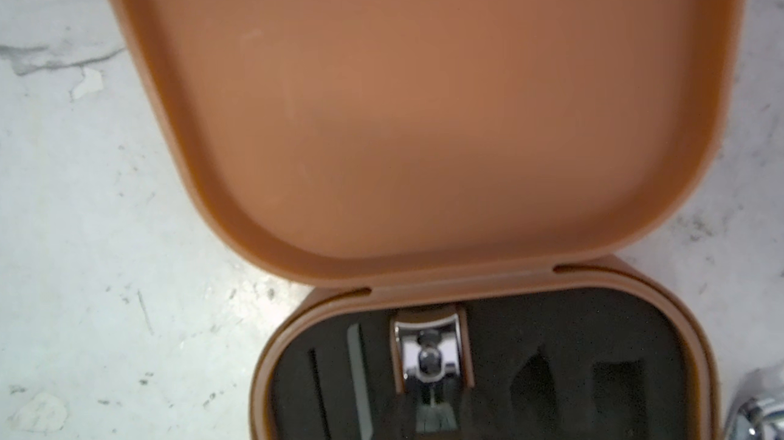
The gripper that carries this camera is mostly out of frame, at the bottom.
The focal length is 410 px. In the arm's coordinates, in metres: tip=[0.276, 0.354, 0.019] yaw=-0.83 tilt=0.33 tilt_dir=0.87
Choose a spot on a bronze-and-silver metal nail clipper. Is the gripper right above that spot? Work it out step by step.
Bronze-and-silver metal nail clipper: at (431, 362)
Going straight down, the gripper lands at: (434, 416)
Gap right in the image ≈ -0.001 m
Gap up in the image ≈ 0.017 m
Image right, in the arm's axes = (cos(yaw), sin(yaw)) = (cos(-0.83), sin(-0.83)) = (0.675, -0.738)
Image up, in the arm's axes = (-sin(yaw), cos(yaw)) = (0.738, 0.675)
Move = gap right × image right + gap up × image up = -0.001 × (0.675, -0.738) + 0.017 × (0.738, 0.675) = (0.012, 0.012) m
Goal = tip + move = (0.276, 0.354) + (0.012, 0.012) = (0.288, 0.366) m
Length of the move = √(0.012² + 0.012²) = 0.017 m
Lined up (within 0.02 m)? 0.017 < 0.02, so yes
